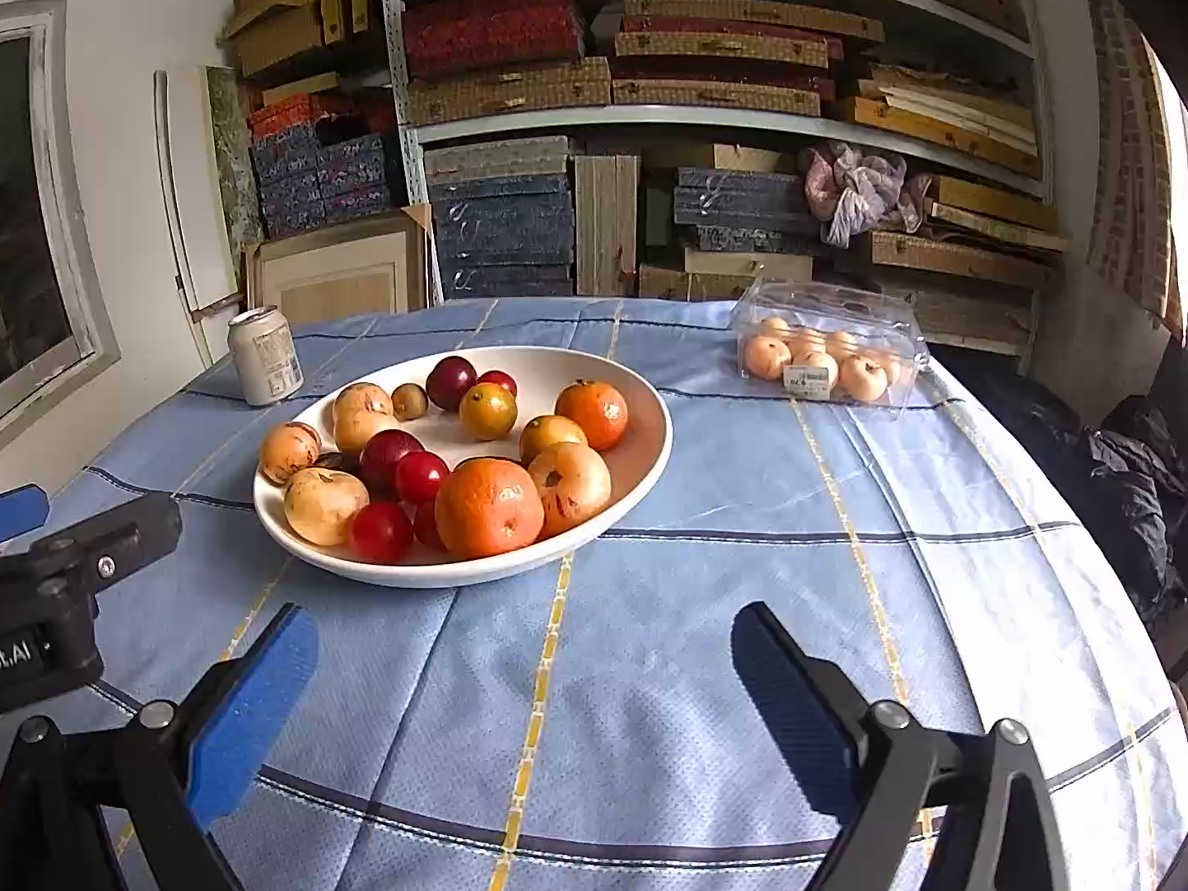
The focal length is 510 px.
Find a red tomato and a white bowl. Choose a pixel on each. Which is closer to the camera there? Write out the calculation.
Red tomato: pixel (382, 529), depth ≈ 23.8 cm
White bowl: pixel (542, 372), depth ≈ 39.3 cm
Comparison: 23.8 < 39.3
Closer to the camera: red tomato
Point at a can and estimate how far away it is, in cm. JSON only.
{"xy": [258, 335], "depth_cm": 42.3}
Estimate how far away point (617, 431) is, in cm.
30.2
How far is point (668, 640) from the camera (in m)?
0.206
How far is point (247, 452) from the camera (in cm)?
38.4
